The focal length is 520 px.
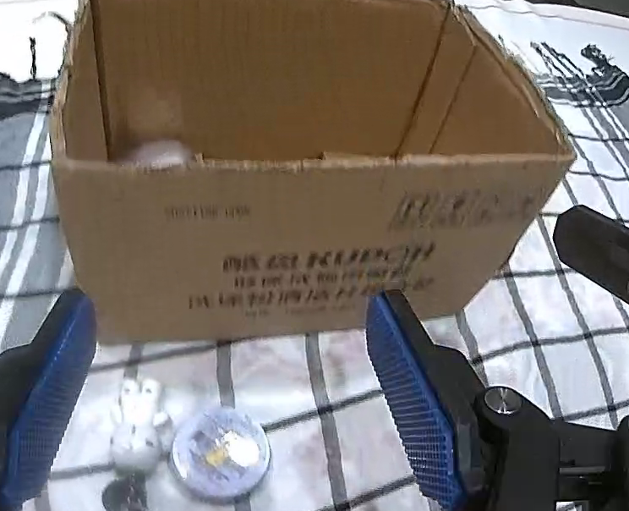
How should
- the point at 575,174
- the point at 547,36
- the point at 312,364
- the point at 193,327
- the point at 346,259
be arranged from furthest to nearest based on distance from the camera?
1. the point at 547,36
2. the point at 575,174
3. the point at 312,364
4. the point at 193,327
5. the point at 346,259

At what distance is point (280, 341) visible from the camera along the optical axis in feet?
1.000

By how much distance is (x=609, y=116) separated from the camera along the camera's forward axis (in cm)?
53.8

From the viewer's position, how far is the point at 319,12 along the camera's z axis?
281 mm

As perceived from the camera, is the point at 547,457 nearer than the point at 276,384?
Yes

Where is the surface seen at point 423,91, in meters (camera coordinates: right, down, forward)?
(0.079, -0.112, 0.348)

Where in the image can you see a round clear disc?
(222, 453)

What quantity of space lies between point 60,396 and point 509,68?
10.42 inches

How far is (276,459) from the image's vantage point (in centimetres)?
26.4

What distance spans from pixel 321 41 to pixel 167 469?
26.1cm

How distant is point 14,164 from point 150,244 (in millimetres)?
213

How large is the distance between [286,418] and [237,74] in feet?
0.677

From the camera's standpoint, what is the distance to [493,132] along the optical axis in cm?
28.5

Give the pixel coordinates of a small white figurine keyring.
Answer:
(138, 430)

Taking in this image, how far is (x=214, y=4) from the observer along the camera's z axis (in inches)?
10.28

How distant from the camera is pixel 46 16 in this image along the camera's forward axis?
0.454 m

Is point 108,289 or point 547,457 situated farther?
point 108,289

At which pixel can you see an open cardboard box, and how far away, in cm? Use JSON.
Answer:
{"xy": [305, 244], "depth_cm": 22.2}

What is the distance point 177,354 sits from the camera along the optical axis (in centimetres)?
28.6

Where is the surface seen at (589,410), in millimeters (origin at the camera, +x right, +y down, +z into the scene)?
(191, 112, 313)
